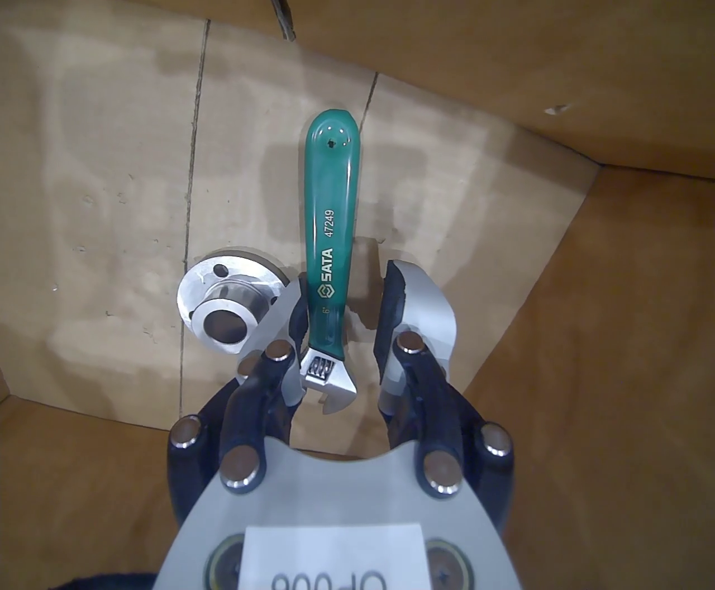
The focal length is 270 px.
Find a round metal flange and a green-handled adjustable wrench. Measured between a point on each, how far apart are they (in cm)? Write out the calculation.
Round metal flange: pixel (227, 294), depth ≈ 11.6 cm
Green-handled adjustable wrench: pixel (333, 134), depth ≈ 9.8 cm
Difference across the image ≈ 7.6 cm
Depth difference = 11.6 - 9.8 = 1.8 cm
Distance = sqrt(difference across the image^2 + depth difference^2) = sqrt(7.6^2 + 1.8^2) = 7.8 cm
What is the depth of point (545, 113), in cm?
8.2
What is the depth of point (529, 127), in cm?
10.2
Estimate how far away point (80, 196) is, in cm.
10.8
